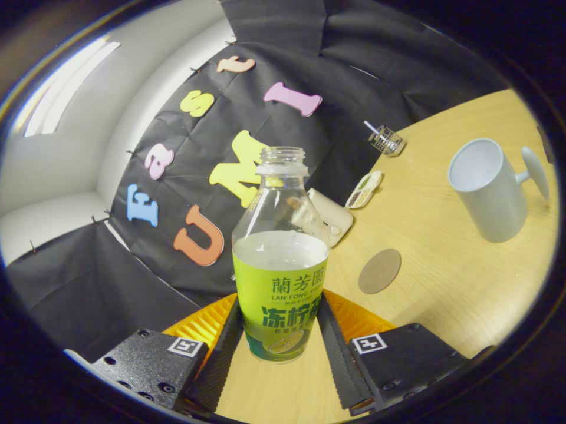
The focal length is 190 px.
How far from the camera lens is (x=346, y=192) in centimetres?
79.2

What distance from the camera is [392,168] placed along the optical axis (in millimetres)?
590

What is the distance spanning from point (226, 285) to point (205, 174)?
0.689 metres

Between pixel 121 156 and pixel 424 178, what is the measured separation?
1715 mm

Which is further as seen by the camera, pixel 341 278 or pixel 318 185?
pixel 318 185

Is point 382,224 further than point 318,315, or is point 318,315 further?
point 382,224

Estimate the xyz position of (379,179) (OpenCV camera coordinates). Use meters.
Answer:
(0.348, -0.135, 0.609)

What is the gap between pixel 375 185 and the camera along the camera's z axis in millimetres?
597

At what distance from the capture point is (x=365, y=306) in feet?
0.853

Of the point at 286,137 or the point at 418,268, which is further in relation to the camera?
the point at 286,137

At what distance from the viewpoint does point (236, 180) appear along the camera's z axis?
34.63 inches

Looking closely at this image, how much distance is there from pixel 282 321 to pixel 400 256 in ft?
0.896

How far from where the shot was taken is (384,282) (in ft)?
0.881

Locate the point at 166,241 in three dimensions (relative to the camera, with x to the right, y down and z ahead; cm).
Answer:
(-69.3, 19.7, 96.9)

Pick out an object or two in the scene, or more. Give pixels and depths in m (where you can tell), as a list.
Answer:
- bottle [279,259]: 0.102 m
- desk [451,282]
- cup [487,188]
- round coaster [379,271]: 0.306 m

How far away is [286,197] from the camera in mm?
112

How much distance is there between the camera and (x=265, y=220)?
0.110 m

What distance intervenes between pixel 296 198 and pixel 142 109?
159.2 centimetres
